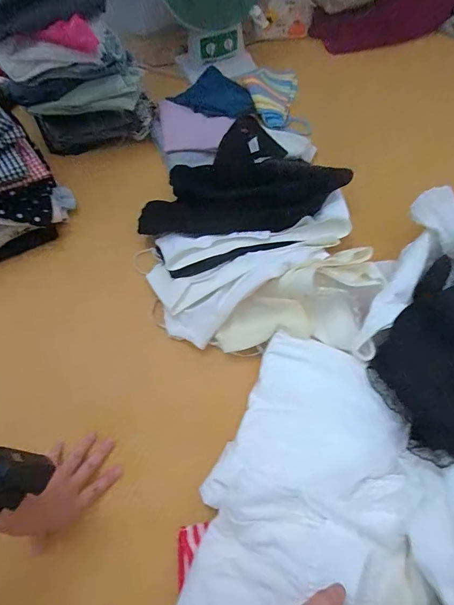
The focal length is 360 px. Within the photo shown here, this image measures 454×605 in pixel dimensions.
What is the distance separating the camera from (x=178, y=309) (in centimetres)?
56.7

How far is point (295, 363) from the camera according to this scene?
1.765 feet

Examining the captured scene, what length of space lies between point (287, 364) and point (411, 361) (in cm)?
16.3

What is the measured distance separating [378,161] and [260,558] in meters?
1.108

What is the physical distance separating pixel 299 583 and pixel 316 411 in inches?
7.50

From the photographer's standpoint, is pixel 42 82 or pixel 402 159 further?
pixel 402 159

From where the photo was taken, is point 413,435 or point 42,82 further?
point 42,82

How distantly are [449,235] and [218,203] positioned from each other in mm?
385

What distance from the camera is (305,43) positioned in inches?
39.74

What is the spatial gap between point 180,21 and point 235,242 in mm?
736

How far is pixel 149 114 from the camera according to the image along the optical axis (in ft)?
2.503

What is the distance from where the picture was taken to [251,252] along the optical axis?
0.594 meters

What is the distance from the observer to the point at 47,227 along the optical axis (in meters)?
0.640

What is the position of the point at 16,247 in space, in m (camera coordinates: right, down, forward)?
(-0.391, -0.104, 0.648)

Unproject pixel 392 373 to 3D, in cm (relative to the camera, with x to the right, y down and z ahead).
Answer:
(21.8, 9.2, 48.3)

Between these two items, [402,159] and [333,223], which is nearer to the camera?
[333,223]

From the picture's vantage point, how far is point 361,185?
1145mm

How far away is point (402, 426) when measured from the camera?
18.02 inches

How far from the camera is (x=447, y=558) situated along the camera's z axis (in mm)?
360

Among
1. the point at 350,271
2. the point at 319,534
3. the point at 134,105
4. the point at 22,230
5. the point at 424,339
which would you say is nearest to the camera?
the point at 319,534

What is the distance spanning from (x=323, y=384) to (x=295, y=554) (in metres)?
0.205

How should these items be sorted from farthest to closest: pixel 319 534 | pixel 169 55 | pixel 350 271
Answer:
pixel 169 55 → pixel 350 271 → pixel 319 534

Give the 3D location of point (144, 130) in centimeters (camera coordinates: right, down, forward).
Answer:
(-18.3, -38.3, 77.4)
